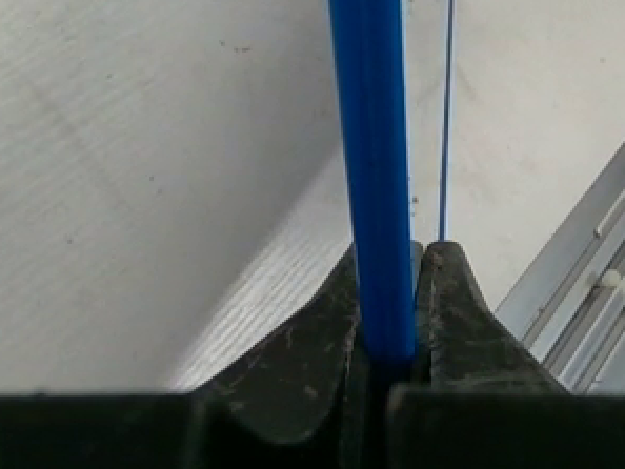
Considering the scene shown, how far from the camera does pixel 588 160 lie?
1.315ft

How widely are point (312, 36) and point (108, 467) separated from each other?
1.013ft

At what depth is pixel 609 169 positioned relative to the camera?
1.337 ft

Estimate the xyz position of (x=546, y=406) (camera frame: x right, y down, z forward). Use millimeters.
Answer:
(10, 7, 35)

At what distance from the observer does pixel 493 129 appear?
373 millimetres

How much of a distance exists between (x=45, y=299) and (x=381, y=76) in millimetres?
230

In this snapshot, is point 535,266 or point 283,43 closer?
point 283,43

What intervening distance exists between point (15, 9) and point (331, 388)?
0.236 metres

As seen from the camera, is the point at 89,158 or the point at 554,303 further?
the point at 554,303

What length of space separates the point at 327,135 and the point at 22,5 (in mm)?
118

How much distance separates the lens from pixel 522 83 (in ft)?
1.259

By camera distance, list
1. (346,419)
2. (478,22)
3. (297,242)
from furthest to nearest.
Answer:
(478,22) > (297,242) > (346,419)

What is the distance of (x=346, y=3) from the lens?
6.4 cm

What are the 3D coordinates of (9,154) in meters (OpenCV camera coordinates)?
(-0.094, -0.026, 0.276)

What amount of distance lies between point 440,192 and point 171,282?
0.123 metres

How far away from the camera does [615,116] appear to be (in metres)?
0.414

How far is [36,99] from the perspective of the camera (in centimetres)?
28.1

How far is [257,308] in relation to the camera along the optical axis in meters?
0.311

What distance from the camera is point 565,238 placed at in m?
0.389

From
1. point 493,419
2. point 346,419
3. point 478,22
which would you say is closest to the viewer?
point 493,419

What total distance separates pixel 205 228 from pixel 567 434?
0.275m

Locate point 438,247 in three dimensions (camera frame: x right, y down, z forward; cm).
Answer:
(2.2, 0.2, 13.9)
